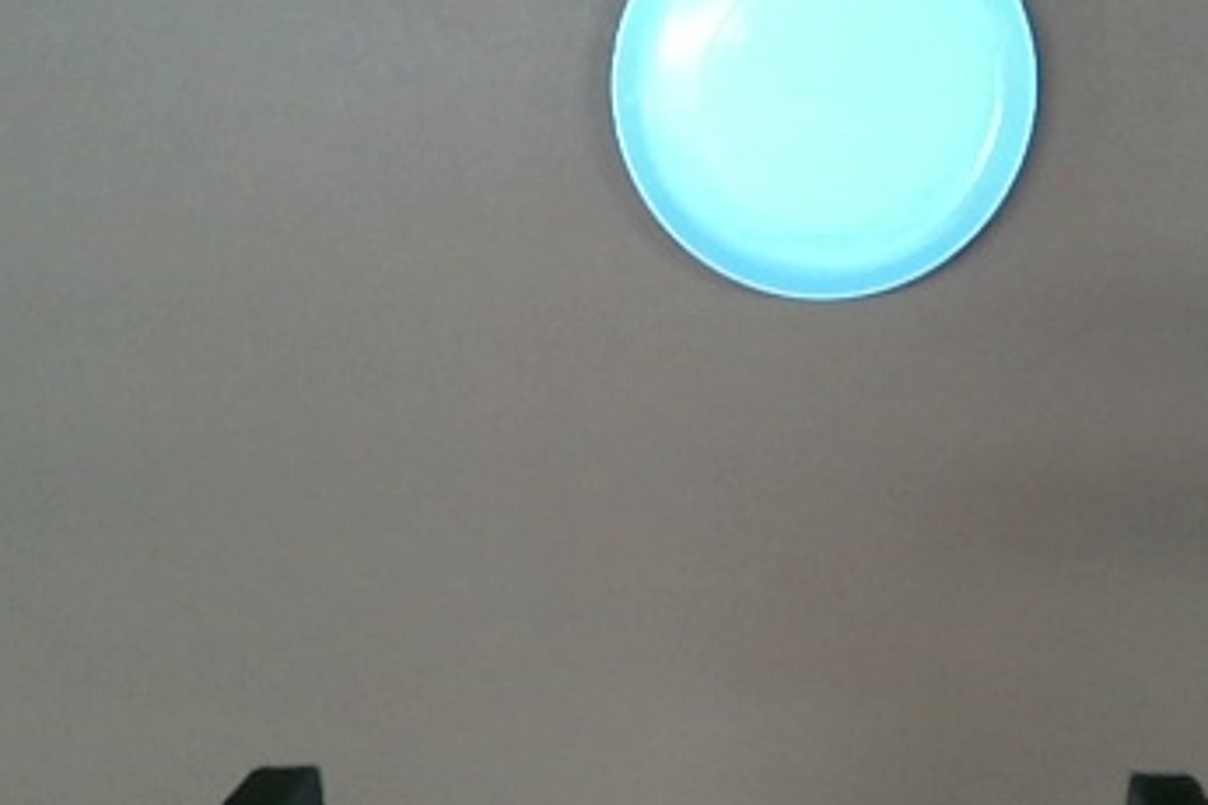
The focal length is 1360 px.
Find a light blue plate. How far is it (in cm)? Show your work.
Pixel: (824, 75)
Edge pixels: (614, 85), (1034, 85)
Size in pixels = 1034 - 614 = 420 px
True size ≈ 18.5 cm
Distance from the camera = focal length * true size / size in pixels = 1360 * 18.5 / 420 = 59.9 cm
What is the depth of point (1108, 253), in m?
0.618
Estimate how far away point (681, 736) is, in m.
0.665
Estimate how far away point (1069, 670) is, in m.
0.650
